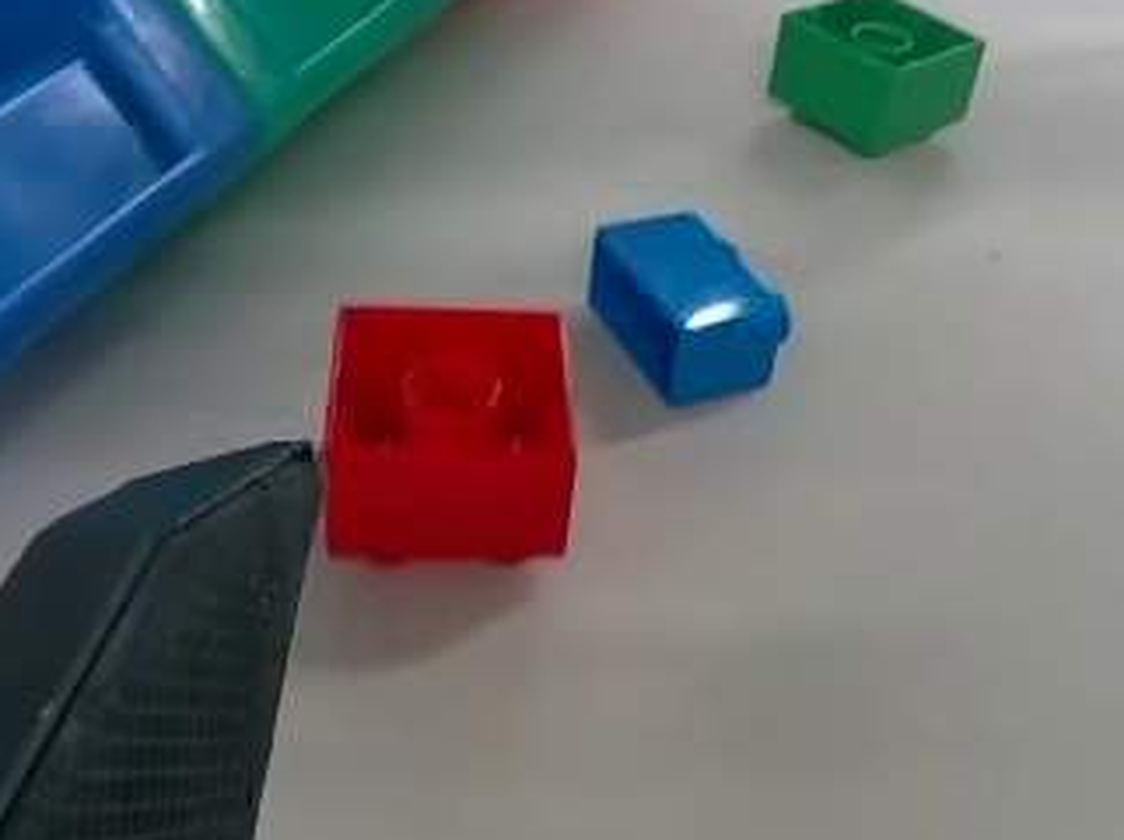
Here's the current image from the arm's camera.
How about the red block at (449, 442), does it exceed 20 mm across? Yep
Can the hand, opened 80 mm, get around the small green block at (870, 71)? Yep
From where this photo was taken, how far away is the red block at (449, 442)? About 172 mm
I'm wondering how far the red block at (449, 442) is from the small green block at (870, 71). About 147 mm
